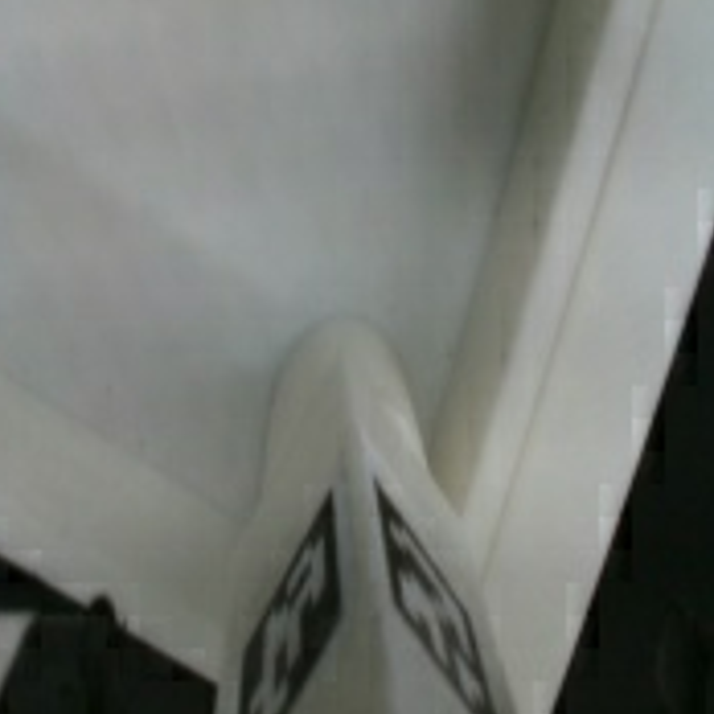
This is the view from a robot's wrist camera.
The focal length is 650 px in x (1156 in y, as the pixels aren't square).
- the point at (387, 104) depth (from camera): 134mm
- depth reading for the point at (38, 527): 117mm
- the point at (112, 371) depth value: 139mm
